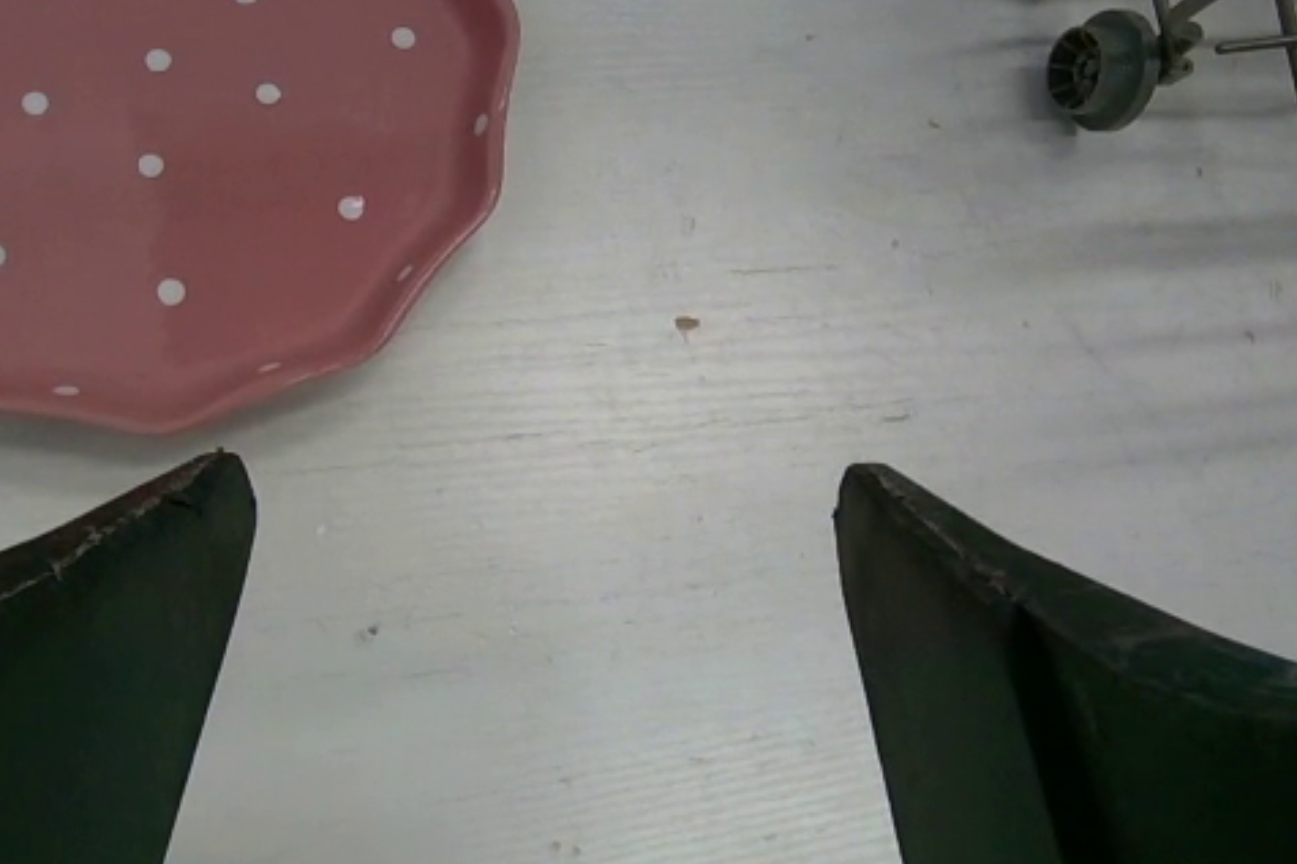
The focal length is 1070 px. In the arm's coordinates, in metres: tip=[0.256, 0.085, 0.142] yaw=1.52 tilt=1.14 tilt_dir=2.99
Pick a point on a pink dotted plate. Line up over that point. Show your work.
Pink dotted plate: at (121, 39)
Where the gripper would land: (455, 551)
Gap right in the image: about -0.093 m
Gap up in the image: about 0.129 m
Image right, in the arm's axes = (cos(yaw), sin(yaw)) = (cos(1.52), sin(1.52)) = (0.051, 0.999)
Image up, in the arm's axes = (-sin(yaw), cos(yaw)) = (-0.999, 0.051)
Move = gap right * image right + gap up * image up = -0.093 * (0.051, 0.999) + 0.129 * (-0.999, 0.051) = (-0.134, -0.086) m
New position = tip + move = (0.256, 0.085) + (-0.134, -0.086) = (0.122, -0.001) m
Distance to move = sqrt((-0.134)^2 + (-0.086)^2) = 0.159 m
Lined up before the move (within 0.02 m)? 0.159 >= 0.02, so no
